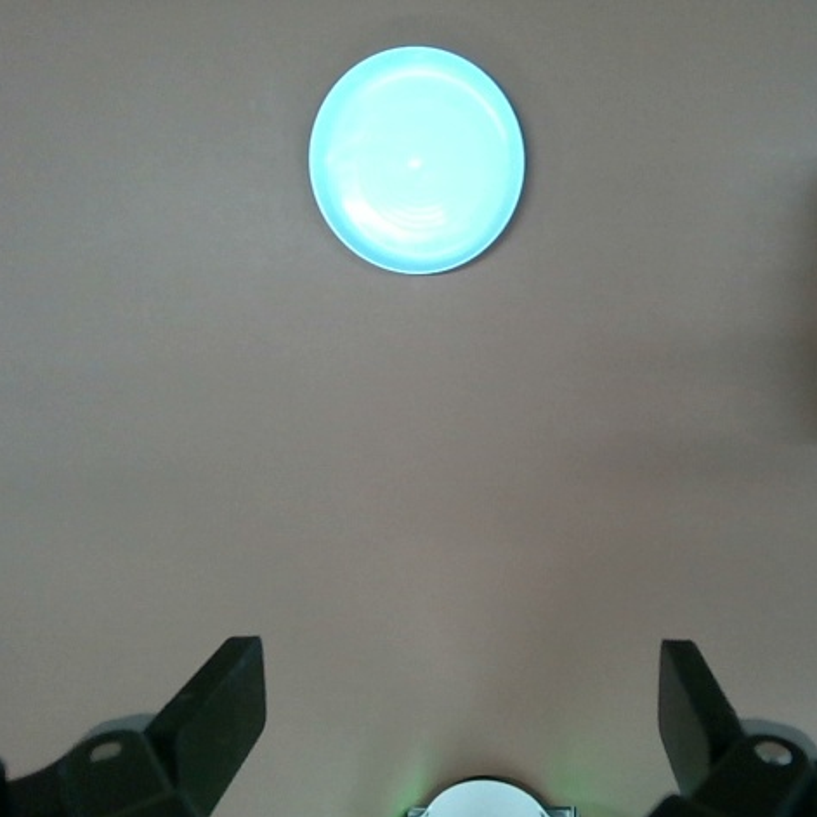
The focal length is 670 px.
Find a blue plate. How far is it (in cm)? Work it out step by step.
Location: (415, 146)
Opposite edges: (338, 81), (495, 238)
Span in the image = √((495 - 338)² + (238 - 81)²) = 222 px
Real span ≈ 18.6 cm
Depth = focal length · real span / span in the image = 670 · 18.6 / 222 = 56.1 cm
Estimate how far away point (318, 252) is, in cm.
61.3
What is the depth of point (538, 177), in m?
0.590
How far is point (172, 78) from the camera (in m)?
0.585
